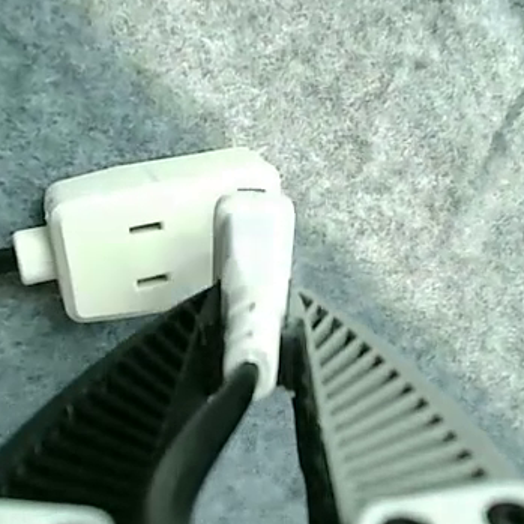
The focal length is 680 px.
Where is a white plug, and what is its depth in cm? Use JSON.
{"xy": [254, 224], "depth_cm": 12.3}
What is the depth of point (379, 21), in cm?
17.3
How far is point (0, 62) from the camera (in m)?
0.134
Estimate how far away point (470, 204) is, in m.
0.206
